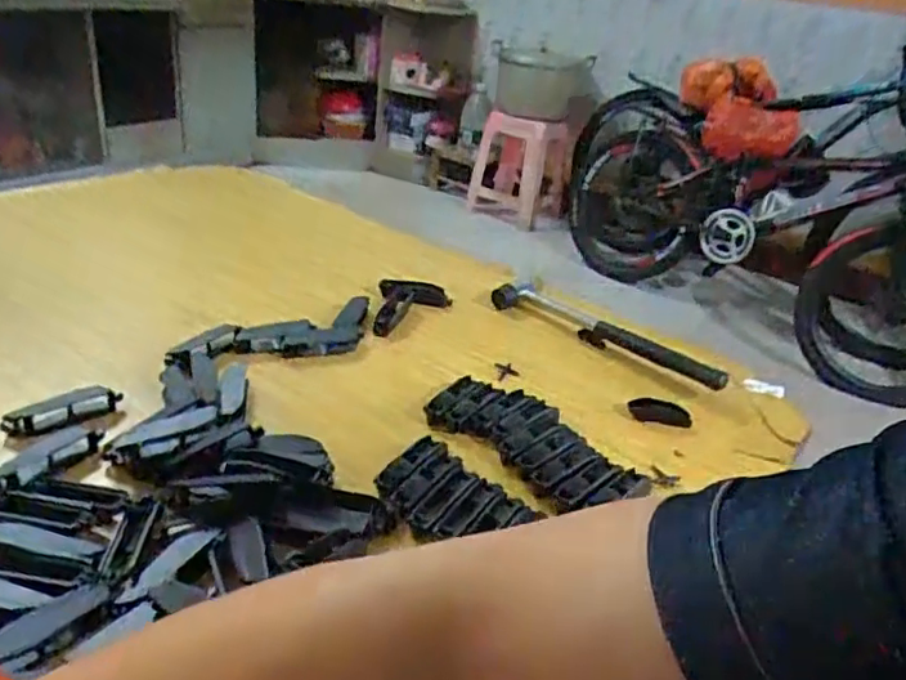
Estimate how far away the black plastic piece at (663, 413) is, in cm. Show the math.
Edge pixels: (627, 407), (691, 416)
Real size ≈ 5.4 cm
Apparent size = sqrt((691 - 627)^2 + (416 - 407)^2) = 65 px
Focal length ≈ 720 px
Distance from the camera = focal length * real size / apparent size = 720 * 5.4 / 65 = 59.8 cm
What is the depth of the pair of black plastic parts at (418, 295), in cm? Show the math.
Edge pixels: (372, 331), (448, 295)
Real size ≈ 8.1 cm
Apparent size = sqrt((448 - 372)^2 + (331 - 295)^2) = 84 px
Distance from the camera = focal length * real size / apparent size = 720 * 8.1 / 84 = 69.4 cm
